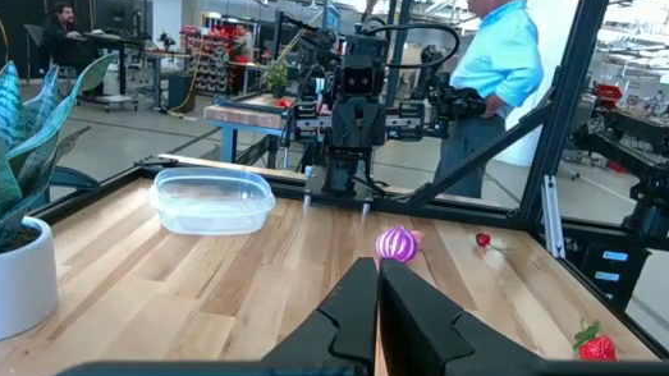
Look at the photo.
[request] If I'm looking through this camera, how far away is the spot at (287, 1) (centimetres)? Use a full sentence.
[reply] The spot at (287, 1) sits 408.8 cm from the camera.
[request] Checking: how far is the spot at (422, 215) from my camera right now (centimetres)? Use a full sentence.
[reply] The range from the camera to the spot at (422, 215) is 76.3 cm.
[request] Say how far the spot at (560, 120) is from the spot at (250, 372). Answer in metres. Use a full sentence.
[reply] Measured point to point, the spot at (560, 120) and the spot at (250, 372) are 0.791 m apart.
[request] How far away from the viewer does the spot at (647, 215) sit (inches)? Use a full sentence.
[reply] The z-distance from the camera to the spot at (647, 215) is 29.6 in.
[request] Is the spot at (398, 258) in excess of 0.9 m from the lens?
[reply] No.
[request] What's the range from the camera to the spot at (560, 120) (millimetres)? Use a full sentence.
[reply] The spot at (560, 120) has a depth from the camera of 705 mm.
